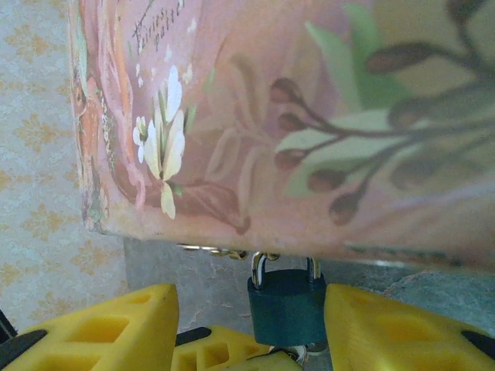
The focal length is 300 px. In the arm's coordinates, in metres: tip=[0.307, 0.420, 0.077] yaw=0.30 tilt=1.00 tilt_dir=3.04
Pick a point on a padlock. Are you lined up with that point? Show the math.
Padlock: pixel (286, 297)
Spot straight below the gripper: (269, 290)
Offset right in the image ≈ 0.005 m
Offset up in the image ≈ -0.001 m
Image right, in the arm's axes = (cos(yaw), sin(yaw)) = (cos(0.30), sin(0.30)) = (0.955, 0.296)
Image up, in the arm's axes = (-sin(yaw), cos(yaw)) = (-0.296, 0.955)
Move = offset right × image right + offset up × image up = 0.005 × (0.955, 0.296) + (-0.001) × (-0.296, 0.955) = (0.005, 0.001) m
Target = tip + move = (0.307, 0.420) + (0.005, 0.001) = (0.312, 0.421) m
Distance to move = √(0.005² + 0.001²) = 0.005 m
Lined up (within 0.02 m)? 0.005 < 0.02, so yes
